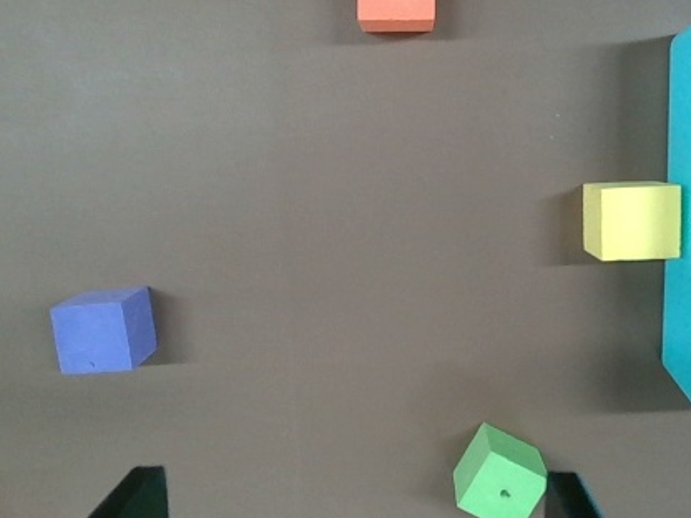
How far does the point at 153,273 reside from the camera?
0.61m

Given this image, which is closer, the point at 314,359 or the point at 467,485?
the point at 467,485

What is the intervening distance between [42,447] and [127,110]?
33.6cm

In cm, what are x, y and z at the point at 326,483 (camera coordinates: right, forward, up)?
(-1.7, 62.6, -21.7)

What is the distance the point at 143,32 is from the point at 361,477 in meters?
0.45

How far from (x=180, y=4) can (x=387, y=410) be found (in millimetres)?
407

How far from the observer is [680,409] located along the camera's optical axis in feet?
1.89

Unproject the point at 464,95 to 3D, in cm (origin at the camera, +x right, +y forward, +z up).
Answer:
(10.3, 54.8, 14.2)

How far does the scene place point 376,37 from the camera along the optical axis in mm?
547

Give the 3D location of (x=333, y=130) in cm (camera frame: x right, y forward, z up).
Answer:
(-1.0, 56.5, 11.3)

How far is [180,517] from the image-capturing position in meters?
0.65

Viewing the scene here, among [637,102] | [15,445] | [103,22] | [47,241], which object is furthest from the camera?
[15,445]

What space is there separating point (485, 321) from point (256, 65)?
0.30 metres

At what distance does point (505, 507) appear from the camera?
1.798 ft

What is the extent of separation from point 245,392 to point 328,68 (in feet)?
1.01

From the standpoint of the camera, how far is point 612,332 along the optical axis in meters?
0.57

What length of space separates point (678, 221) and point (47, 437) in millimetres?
609

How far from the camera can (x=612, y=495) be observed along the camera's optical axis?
597 millimetres

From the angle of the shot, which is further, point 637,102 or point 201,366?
point 201,366

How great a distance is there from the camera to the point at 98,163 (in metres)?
0.59

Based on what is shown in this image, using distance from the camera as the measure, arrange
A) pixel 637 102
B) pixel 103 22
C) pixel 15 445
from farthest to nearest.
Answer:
pixel 15 445 → pixel 103 22 → pixel 637 102

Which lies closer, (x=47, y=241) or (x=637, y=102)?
(x=637, y=102)

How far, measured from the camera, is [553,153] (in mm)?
548
